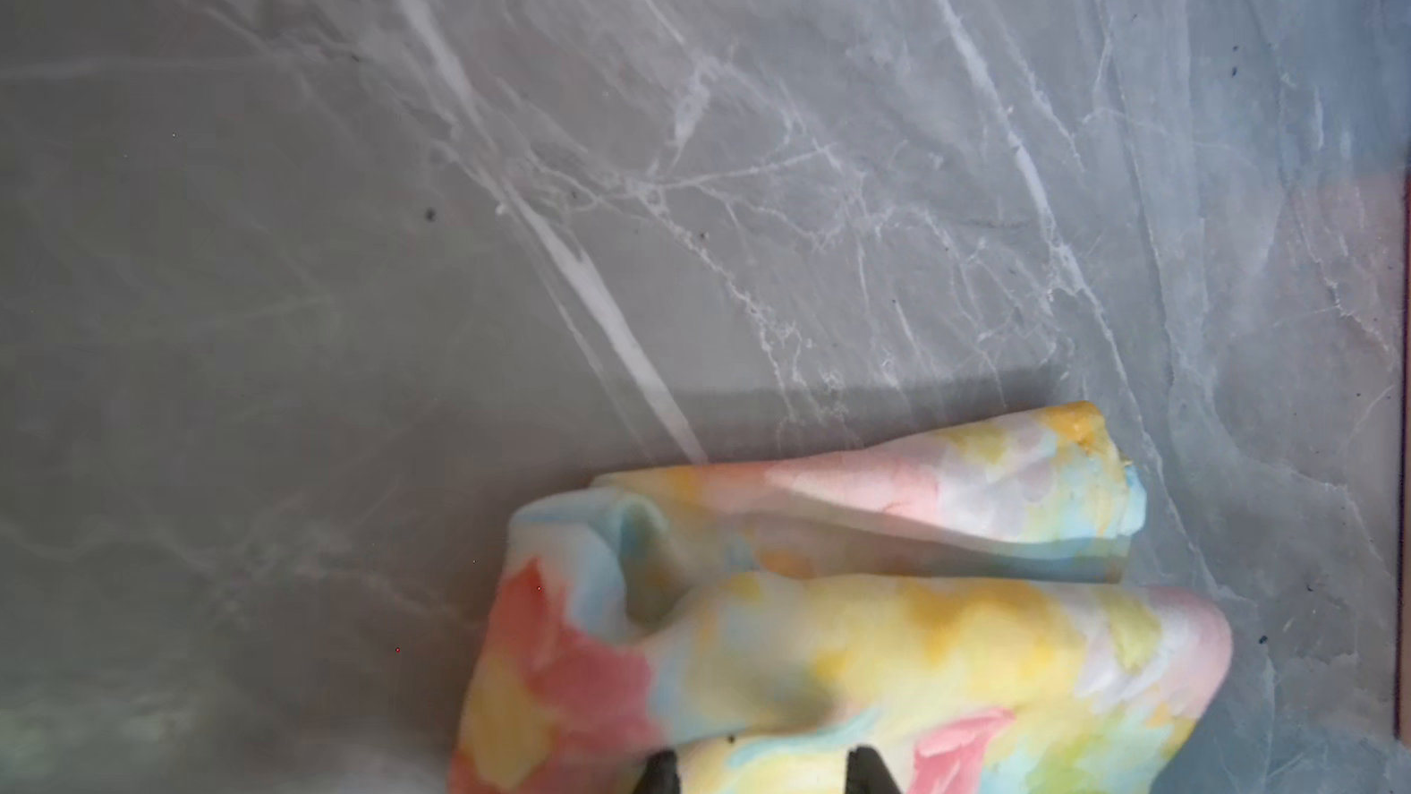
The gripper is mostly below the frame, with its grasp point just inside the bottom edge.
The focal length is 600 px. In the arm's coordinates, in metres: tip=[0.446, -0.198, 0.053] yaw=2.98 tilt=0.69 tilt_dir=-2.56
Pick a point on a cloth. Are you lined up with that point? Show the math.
Cloth: at (767, 616)
Where the gripper would land if it went straight down: (748, 759)
Gap right in the picture ≈ 0.004 m
Gap up in the picture ≈ 0.022 m
Picture right, in the arm's axes = (cos(yaw), sin(yaw)) = (cos(2.98), sin(2.98)) = (-0.987, 0.161)
Picture up, in the arm's axes = (-sin(yaw), cos(yaw)) = (-0.161, -0.987)
Move = gap right · picture right + gap up · picture up = 0.004 · (-0.987, 0.161) + 0.022 · (-0.161, -0.987) = (-0.007, -0.021) m
New position = tip + move = (0.446, -0.198) + (-0.007, -0.021) = (0.439, -0.219) m
Distance to move = √((-0.007)² + (-0.021)²) = 0.022 m
Lined up (within 0.02 m)? 0.022 ≥ 0.02, so no
